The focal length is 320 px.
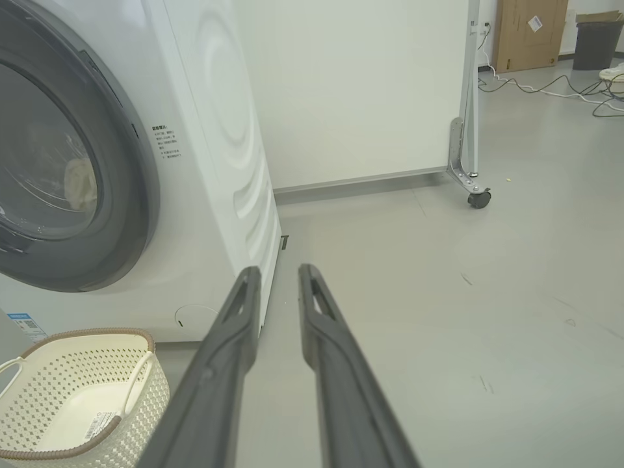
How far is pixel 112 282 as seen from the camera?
20.43 inches

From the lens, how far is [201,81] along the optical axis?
457mm

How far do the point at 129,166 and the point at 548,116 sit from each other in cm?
191.0

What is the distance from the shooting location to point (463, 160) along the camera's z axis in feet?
3.684

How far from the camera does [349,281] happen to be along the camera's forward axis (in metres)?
0.797

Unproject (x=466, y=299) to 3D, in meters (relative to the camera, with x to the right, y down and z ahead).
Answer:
(0.321, 0.137, 0.705)

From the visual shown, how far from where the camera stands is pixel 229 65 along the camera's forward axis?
0.577m

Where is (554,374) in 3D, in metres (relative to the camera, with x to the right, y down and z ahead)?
(0.389, 0.227, 0.543)

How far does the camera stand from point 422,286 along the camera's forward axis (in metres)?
0.754

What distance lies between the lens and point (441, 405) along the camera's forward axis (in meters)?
0.521

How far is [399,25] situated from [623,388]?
938mm

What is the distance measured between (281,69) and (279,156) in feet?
0.886

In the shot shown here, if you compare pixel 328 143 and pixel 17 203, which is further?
pixel 328 143

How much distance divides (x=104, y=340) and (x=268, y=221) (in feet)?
1.427

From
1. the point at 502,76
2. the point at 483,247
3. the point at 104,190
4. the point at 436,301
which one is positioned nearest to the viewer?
the point at 104,190

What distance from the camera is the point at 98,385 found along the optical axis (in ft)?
1.959

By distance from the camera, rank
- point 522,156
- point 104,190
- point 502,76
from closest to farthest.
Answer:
point 104,190 → point 522,156 → point 502,76

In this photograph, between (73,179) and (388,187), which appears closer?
(73,179)

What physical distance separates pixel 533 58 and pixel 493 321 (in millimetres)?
2839

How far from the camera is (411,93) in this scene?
1.007m

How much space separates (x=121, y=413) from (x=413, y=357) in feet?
1.577

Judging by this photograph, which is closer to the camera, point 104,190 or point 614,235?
point 104,190

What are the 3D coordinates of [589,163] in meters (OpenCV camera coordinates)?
(0.943, -0.241, 1.154)
